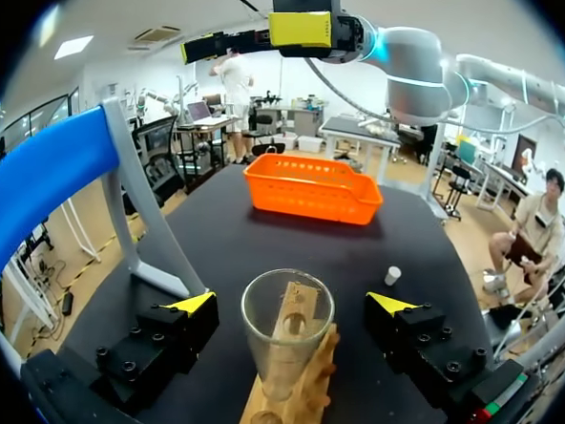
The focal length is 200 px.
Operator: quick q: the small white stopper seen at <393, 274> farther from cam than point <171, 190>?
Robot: no
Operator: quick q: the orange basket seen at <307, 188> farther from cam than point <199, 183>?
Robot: no
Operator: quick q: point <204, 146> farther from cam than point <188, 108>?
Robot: yes
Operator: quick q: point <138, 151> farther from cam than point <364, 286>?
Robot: yes
